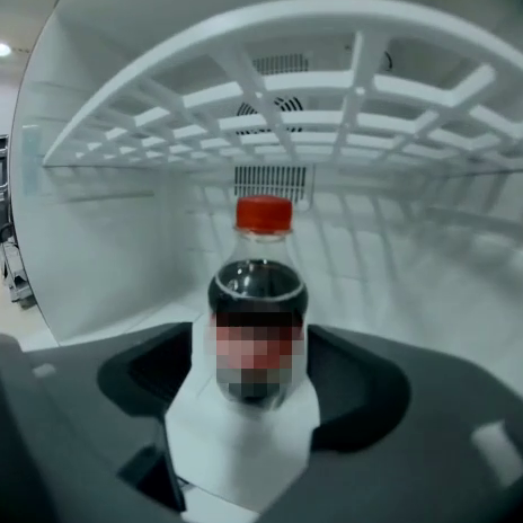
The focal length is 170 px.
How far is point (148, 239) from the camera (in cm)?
24.0
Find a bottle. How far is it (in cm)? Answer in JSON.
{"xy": [257, 294], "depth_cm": 7.9}
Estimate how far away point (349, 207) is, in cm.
16.3
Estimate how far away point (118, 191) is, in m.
0.187
